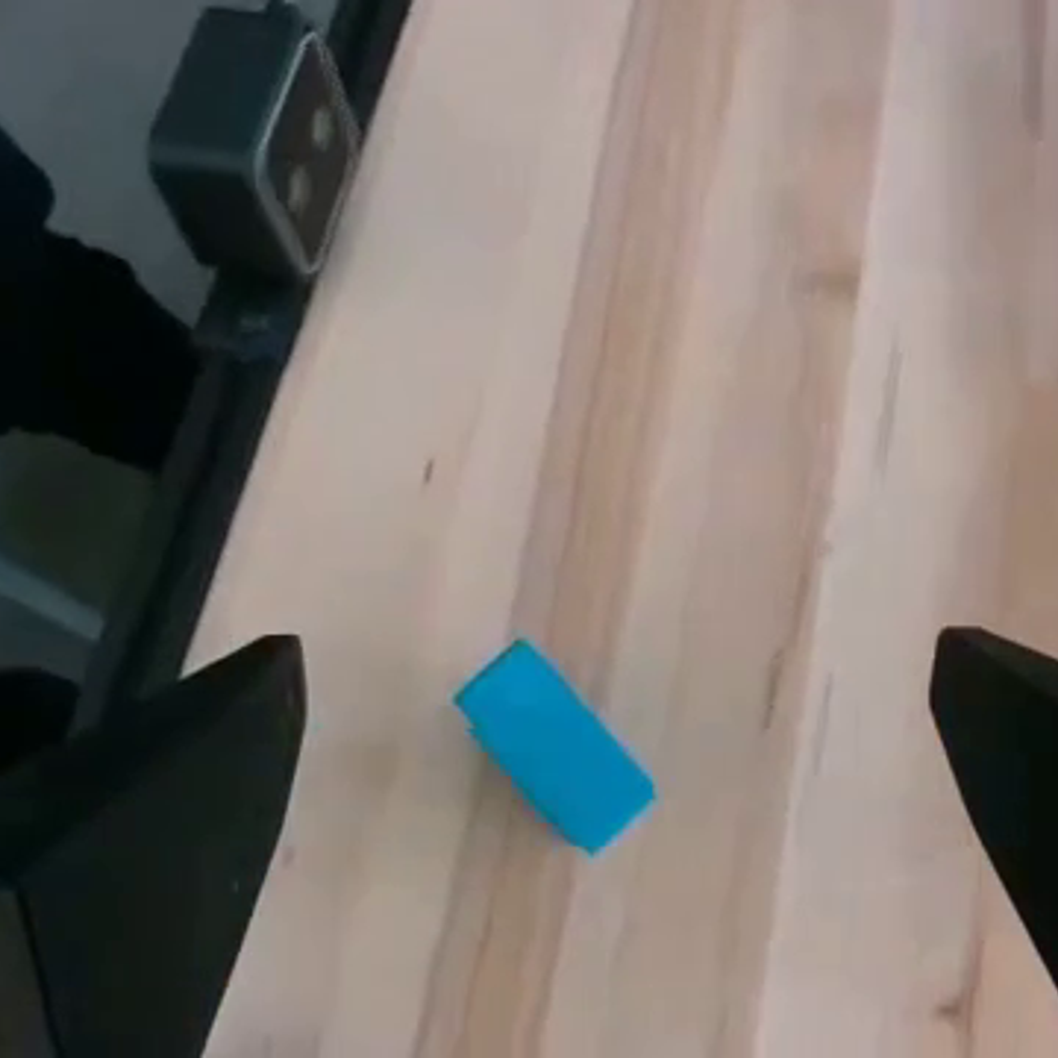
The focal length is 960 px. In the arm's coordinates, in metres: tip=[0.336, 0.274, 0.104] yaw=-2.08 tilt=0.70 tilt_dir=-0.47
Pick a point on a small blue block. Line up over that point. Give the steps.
Small blue block: pixel (551, 745)
Spot straight below the gripper: (629, 746)
Gap right in the image ≈ -0.013 m
Gap up in the image ≈ 0.000 m
Image right, in the arm's axes = (cos(yaw), sin(yaw)) = (cos(-2.08), sin(-2.08)) = (-0.487, -0.873)
Image up, in the arm's axes = (-sin(yaw), cos(yaw)) = (0.873, -0.487)
Move = gap right * image right + gap up * image up = -0.013 * (-0.487, -0.873) + 0.000 * (0.873, -0.487) = (0.006, 0.011) m
Target = tip + move = (0.336, 0.274) + (0.006, 0.011) = (0.342, 0.285) m
Distance to move = sqrt(0.006^2 + 0.011^2) = 0.013 m
Lined up to begin with (within 0.02 m)? 0.013 < 0.02, so yes
